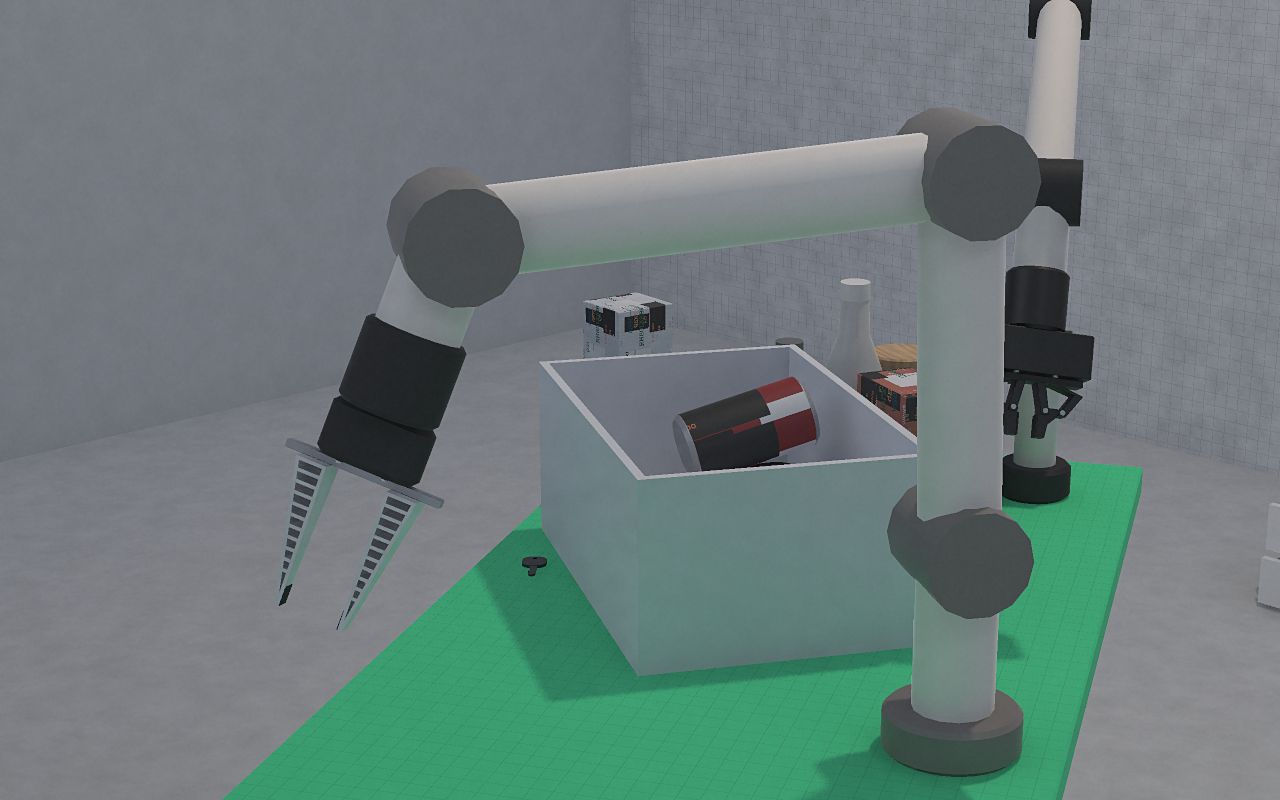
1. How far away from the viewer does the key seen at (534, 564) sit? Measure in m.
2.03 m
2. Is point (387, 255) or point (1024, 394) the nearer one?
point (1024, 394)
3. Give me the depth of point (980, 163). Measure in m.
1.48 m
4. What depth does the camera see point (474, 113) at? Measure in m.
5.21 m
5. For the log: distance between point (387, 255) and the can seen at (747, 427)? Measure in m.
3.26 m
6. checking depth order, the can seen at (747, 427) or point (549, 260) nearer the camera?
point (549, 260)
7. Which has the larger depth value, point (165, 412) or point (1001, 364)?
point (165, 412)
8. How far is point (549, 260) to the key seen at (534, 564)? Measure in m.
0.61 m
